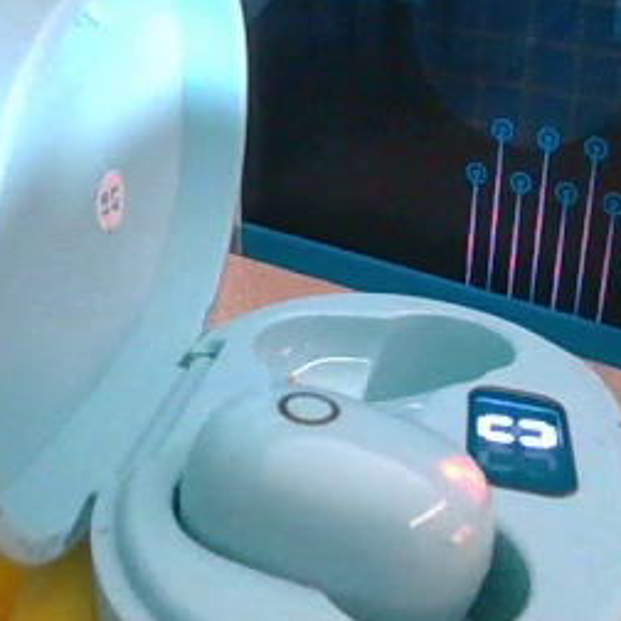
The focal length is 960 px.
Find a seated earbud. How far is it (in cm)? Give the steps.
Position in the image: (331, 508)
Edge pixels: (200, 430), (488, 570)
Span in the image = √((488 - 200)² + (570 - 430)²) = 320 px
True span ≈ 1.9 cm
Depth = focal length × true span / span in the image = 960 × 1.9 / 320 = 5.7 cm
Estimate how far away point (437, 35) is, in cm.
73.0
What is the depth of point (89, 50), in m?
0.07
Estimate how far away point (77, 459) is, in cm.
6.8
